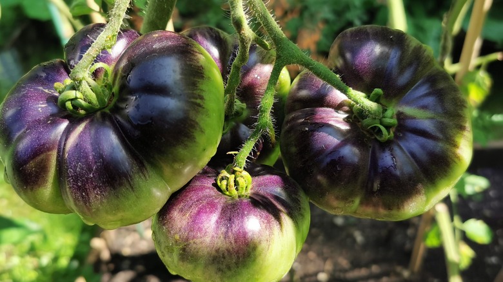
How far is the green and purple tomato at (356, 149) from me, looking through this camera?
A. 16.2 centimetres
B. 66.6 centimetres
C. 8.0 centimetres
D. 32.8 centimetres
D.
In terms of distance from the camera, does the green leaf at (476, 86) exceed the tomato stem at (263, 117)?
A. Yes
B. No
A.
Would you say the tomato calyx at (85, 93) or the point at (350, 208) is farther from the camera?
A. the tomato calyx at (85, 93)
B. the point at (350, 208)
B.
